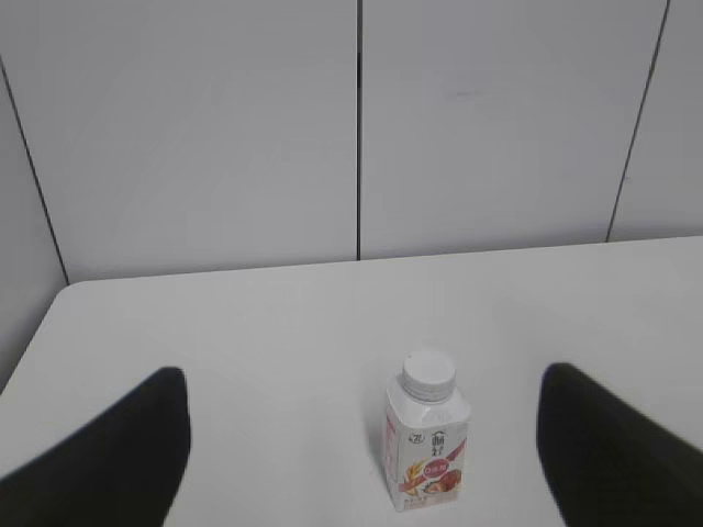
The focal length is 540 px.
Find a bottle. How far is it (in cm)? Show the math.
Location: (425, 428)
Endpoints: (383, 428), (466, 434)
Span in pixels = √((466 - 383)² + (434 - 428)²) = 83 px
Real span ≈ 5.8 cm
Depth = focal length · real span / span in pixels = 540 · 5.8 / 83 = 37.7 cm
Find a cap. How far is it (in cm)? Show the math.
Location: (428, 376)
Endpoints: (401, 375), (455, 375)
Span in pixels = 455 - 401 = 54 px
Real span ≈ 3.5 cm
Depth = focal length · real span / span in pixels = 540 · 3.5 / 54 = 35.0 cm
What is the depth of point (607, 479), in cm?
9.1
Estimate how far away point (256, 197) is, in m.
0.699
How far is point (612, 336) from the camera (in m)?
0.591
